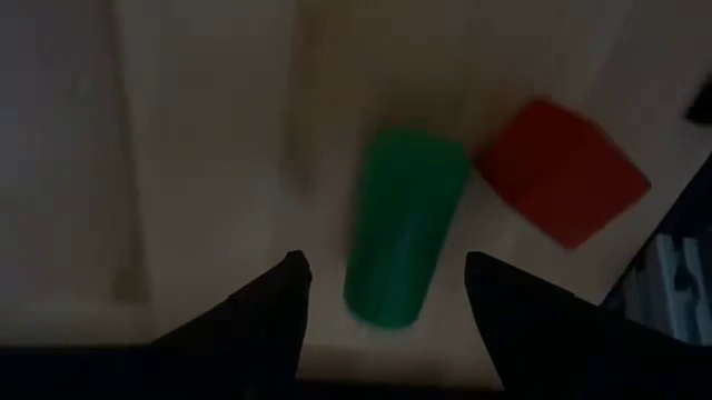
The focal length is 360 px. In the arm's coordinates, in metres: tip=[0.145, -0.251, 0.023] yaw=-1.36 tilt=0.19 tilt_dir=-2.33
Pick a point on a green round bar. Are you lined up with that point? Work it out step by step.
Green round bar: at (403, 227)
Going straight down, the gripper lands at: (391, 266)
Offset right in the image ≈ 0.003 m
Offset up in the image ≈ 0.014 m
Image right, in the arm's axes = (cos(yaw), sin(yaw)) = (cos(-1.36), sin(-1.36)) = (0.209, -0.978)
Image up, in the arm's axes = (-sin(yaw), cos(yaw)) = (0.978, 0.209)
Move = offset right × image right + offset up × image up = 0.003 × (0.209, -0.978) + 0.014 × (0.978, 0.209) = (0.014, 0.000) m
New position = tip + move = (0.145, -0.251) + (0.014, 0.000) = (0.159, -0.251) m
Distance to move = √(0.014² + 0.000²) = 0.014 m
Lined up (within 0.02 m)? 0.014 < 0.02, so yes
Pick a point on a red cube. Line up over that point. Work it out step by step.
Red cube: at (562, 170)
Going straight down, the gripper lands at: (391, 266)
Offset right in the image ≈ 0.049 m
Offset up in the image ≈ 0.028 m
Image right, in the arm's axes = (cos(yaw), sin(yaw)) = (cos(-1.36), sin(-1.36)) = (0.209, -0.978)
Image up, in the arm's axes = (-sin(yaw), cos(yaw)) = (0.978, 0.209)
Move = offset right × image right + offset up × image up = 0.049 × (0.209, -0.978) + 0.028 × (0.978, 0.209) = (0.038, -0.042) m
New position = tip + move = (0.145, -0.251) + (0.038, -0.042) = (0.183, -0.293) m
Distance to move = √(0.038² + (-0.042)²) = 0.057 m
Already lined up (within 0.02 m)? 0.057 ≥ 0.02, so no
